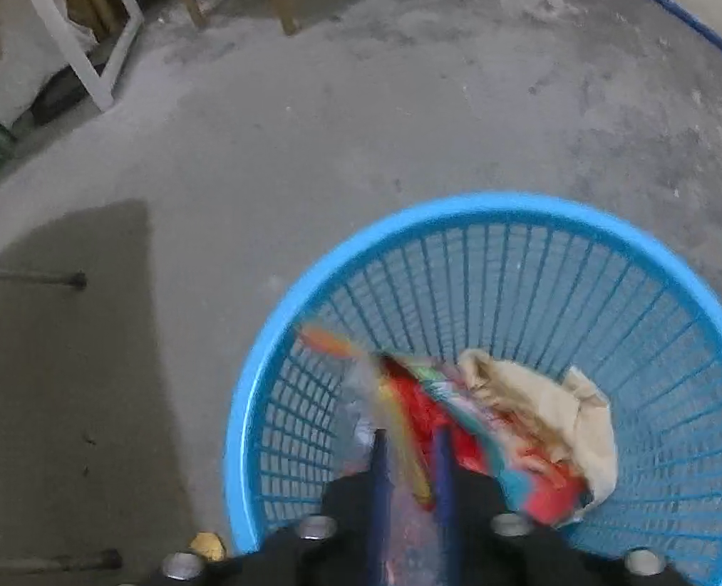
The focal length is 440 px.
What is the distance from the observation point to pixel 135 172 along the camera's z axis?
2.126 feet

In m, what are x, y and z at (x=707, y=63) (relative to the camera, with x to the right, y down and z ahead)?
(0.653, -0.483, 0.573)

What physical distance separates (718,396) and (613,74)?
24.67 inches

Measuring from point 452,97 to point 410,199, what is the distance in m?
0.205

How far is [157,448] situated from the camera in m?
0.412

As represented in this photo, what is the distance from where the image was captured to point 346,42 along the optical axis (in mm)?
713

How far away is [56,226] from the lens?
64.3 centimetres

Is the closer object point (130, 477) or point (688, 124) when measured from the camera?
point (130, 477)

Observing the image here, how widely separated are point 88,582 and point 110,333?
12.16 inches

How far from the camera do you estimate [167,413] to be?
1.408 feet

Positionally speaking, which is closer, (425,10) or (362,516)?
(362,516)

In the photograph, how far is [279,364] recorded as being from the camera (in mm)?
189

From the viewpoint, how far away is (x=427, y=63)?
2.086 ft

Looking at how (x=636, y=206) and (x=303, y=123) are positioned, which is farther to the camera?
(x=303, y=123)

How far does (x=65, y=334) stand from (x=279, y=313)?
0.507 meters

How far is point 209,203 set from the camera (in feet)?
1.854

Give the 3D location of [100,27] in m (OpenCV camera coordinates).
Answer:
(-0.874, -0.886, 1.057)
